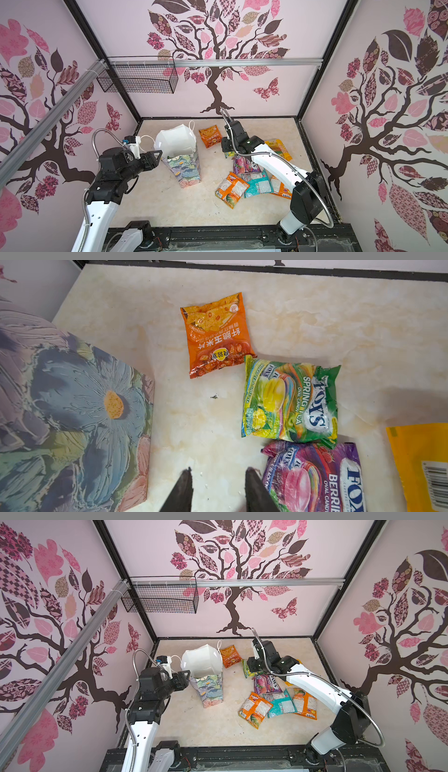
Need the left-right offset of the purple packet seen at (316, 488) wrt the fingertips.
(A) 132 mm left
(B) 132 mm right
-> B
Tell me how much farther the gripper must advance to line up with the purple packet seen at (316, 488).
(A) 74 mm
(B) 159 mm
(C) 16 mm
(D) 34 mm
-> A
